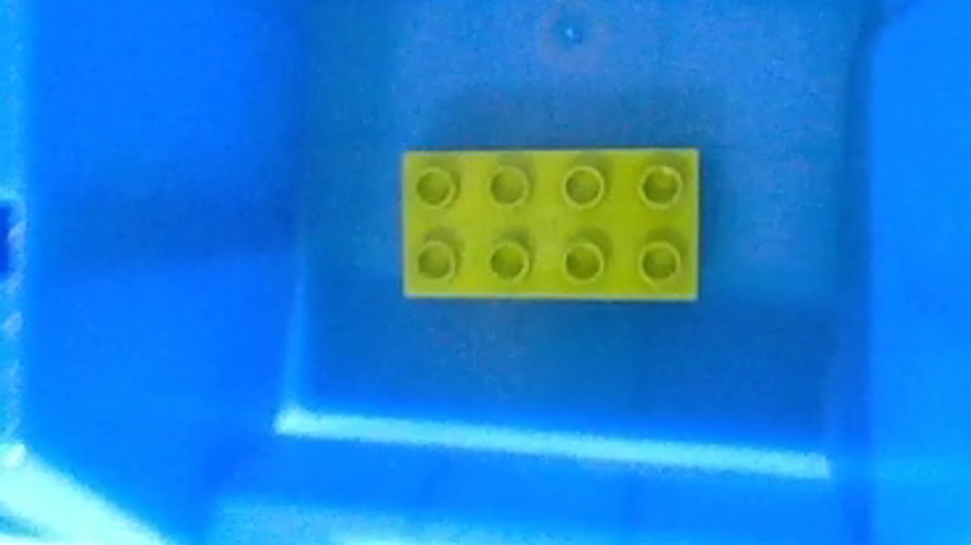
Give the true size of the flat lime brick along its longest axis.
[A] 6.3 centimeters [B] 11.8 centimeters [C] 21.8 centimeters [D] 3.4 centimeters

A

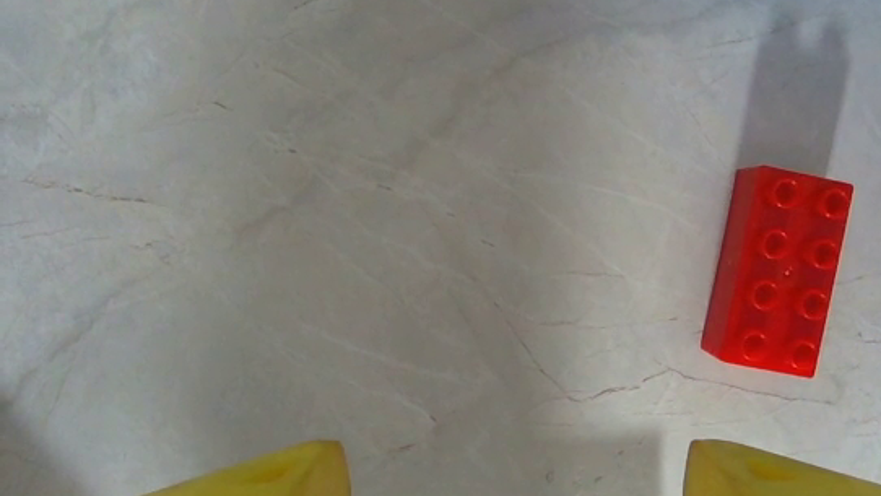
Give the true size of the loose red brick along its longest axis.
[A] 0.9 centimeters [B] 6.2 centimeters [C] 3.2 centimeters [D] 1.7 centimeters

B

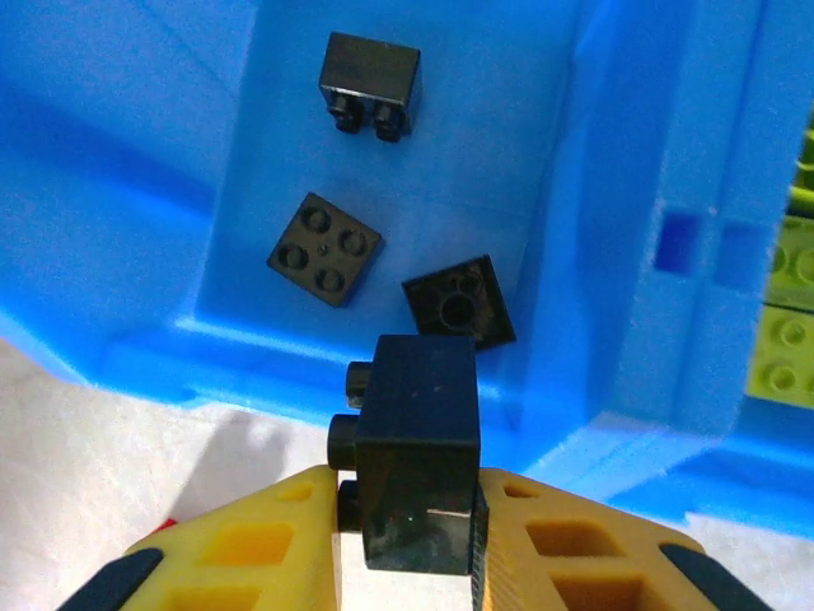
Give the true size of the black lego along its longest axis.
[A] 9.0 centimeters [B] 4.2 centimeters [C] 19.2 centimeters [D] 2.0 centimeters

B

